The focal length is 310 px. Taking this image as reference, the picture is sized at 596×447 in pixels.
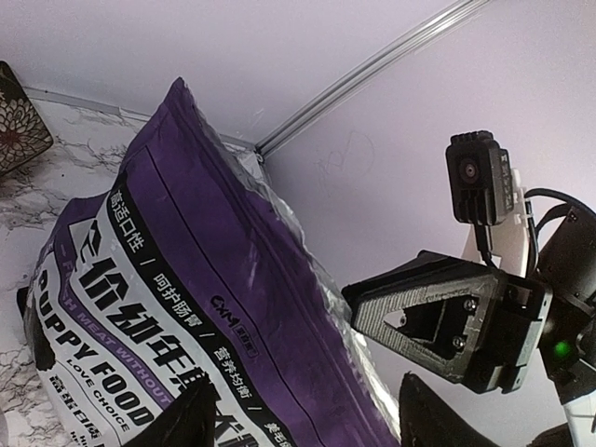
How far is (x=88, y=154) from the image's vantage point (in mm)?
384

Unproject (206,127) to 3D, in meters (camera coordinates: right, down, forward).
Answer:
(-0.049, -0.052, 0.149)

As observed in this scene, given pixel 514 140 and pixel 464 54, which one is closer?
pixel 514 140

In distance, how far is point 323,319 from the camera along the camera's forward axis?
143mm

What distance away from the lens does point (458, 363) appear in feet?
0.478

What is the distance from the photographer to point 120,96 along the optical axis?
1.521 feet

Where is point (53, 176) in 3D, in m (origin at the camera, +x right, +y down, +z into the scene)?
(-0.336, -0.071, 0.326)

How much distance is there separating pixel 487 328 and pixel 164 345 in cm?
18.7

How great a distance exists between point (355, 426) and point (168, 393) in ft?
0.391

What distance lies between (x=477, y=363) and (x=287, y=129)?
2.320 ft

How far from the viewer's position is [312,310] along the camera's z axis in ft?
0.476

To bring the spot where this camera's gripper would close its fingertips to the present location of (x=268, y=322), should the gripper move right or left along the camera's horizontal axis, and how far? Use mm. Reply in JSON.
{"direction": "left", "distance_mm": 19}

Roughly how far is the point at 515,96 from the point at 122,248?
2.202 feet

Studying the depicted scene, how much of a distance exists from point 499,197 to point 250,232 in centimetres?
13.5

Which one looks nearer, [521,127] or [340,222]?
[521,127]

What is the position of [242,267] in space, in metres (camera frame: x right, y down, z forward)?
(-0.031, 0.019, 0.154)

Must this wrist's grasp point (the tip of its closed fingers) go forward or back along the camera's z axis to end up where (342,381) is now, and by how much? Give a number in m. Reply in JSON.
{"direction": "forward", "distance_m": 0.051}

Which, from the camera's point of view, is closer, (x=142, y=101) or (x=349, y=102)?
(x=142, y=101)

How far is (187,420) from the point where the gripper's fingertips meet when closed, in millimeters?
40

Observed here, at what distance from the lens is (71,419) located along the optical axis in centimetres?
17.0

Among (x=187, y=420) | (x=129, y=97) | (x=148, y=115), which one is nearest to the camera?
(x=187, y=420)

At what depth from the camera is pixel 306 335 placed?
149mm

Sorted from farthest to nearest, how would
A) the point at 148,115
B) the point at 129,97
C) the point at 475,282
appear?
1. the point at 148,115
2. the point at 129,97
3. the point at 475,282

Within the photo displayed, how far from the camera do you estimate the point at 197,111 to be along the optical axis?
146 mm

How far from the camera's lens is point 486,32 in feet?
1.659

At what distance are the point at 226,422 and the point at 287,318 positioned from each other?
0.089 m

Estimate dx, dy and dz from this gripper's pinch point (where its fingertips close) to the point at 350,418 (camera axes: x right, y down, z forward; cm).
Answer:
(2.3, 4.5, 5.0)
